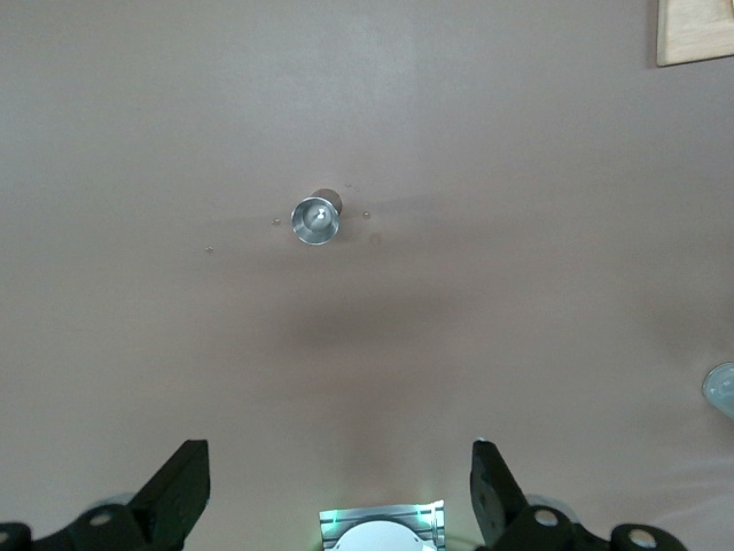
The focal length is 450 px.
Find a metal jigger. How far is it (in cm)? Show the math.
Pixel: (317, 212)
Edges: (304, 198), (333, 234)
Size in pixels = sqrt((333 - 304)^2 + (234 - 198)^2) = 46 px
Real size ≈ 4.7 cm
Depth = focal length * real size / size in pixels = 450 * 4.7 / 46 = 46.0 cm
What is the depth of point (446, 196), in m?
0.557
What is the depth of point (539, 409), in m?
0.652
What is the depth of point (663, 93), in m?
0.526
